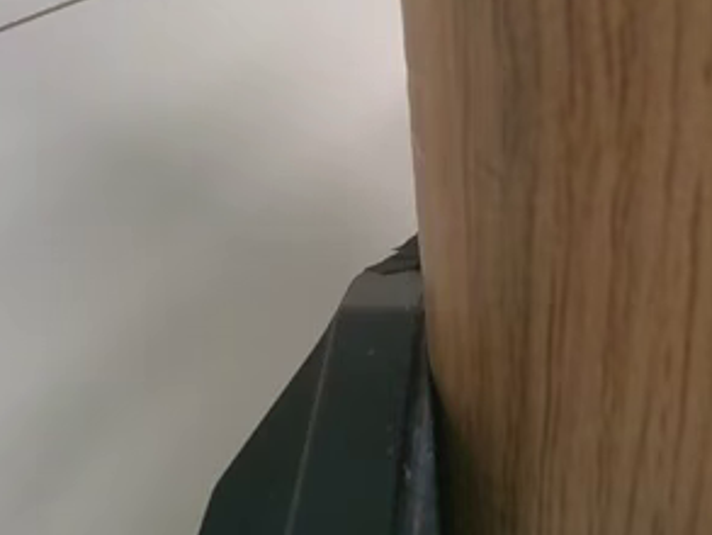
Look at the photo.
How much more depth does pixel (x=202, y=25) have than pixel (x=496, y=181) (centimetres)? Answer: Just about 20.4 centimetres.
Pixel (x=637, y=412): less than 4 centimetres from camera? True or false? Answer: False
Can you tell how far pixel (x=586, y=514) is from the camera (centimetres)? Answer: 6.7 centimetres or so.
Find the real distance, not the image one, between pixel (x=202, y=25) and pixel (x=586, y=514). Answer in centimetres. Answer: The distance is about 22.0 centimetres.
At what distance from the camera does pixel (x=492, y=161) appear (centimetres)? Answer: It's roughly 5.9 centimetres from the lens.
